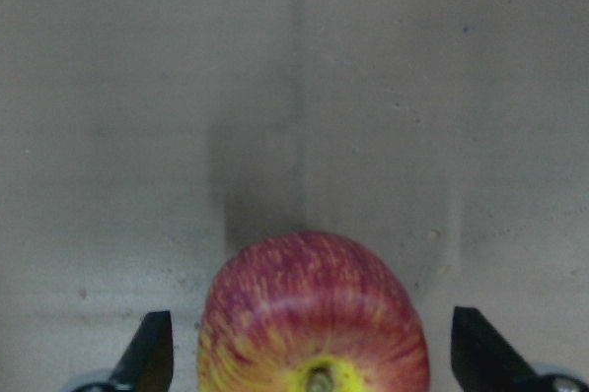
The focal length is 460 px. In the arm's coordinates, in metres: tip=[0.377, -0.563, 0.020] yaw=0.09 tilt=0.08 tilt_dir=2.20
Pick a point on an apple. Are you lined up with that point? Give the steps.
Apple: pixel (307, 313)
Spot straight below the gripper: (310, 323)
Error right in the image ≈ -0.002 m
Error up in the image ≈ 0.020 m
Image right, in the arm's axes = (cos(yaw), sin(yaw)) = (cos(0.09), sin(0.09)) = (0.996, 0.090)
Image up, in the arm's axes = (-sin(yaw), cos(yaw)) = (-0.090, 0.996)
Move = error right * image right + error up * image up = -0.002 * (0.996, 0.090) + 0.020 * (-0.090, 0.996) = (-0.004, 0.020) m
New position = tip + move = (0.377, -0.563) + (-0.004, 0.020) = (0.373, -0.543) m
Distance to move = sqrt((-0.004)^2 + 0.020^2) = 0.02040 m
Lined up (within 0.02 m)? 0.02040 >= 0.02, so no
